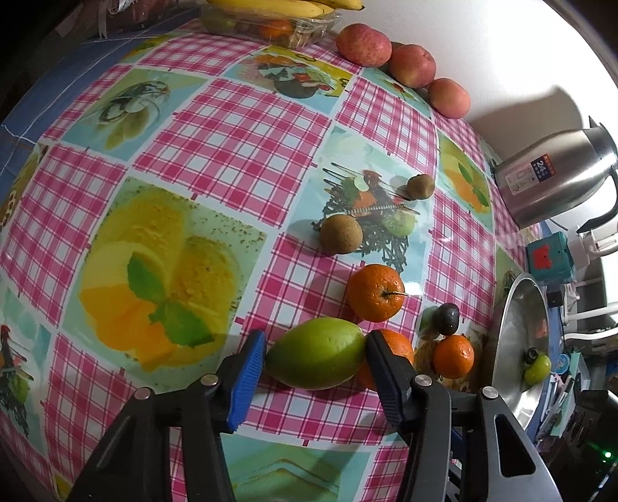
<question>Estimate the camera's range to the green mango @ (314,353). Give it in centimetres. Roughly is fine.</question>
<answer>11</answer>
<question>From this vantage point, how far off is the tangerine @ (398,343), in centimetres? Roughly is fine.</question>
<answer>13</answer>
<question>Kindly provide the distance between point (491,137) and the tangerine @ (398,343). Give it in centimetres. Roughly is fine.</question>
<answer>47</answer>
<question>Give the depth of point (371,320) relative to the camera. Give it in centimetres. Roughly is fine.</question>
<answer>14</answer>
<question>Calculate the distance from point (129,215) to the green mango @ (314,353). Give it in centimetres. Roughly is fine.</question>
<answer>14</answer>
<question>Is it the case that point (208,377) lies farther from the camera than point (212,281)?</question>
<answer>nope</answer>
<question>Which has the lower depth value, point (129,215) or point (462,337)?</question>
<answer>point (129,215)</answer>
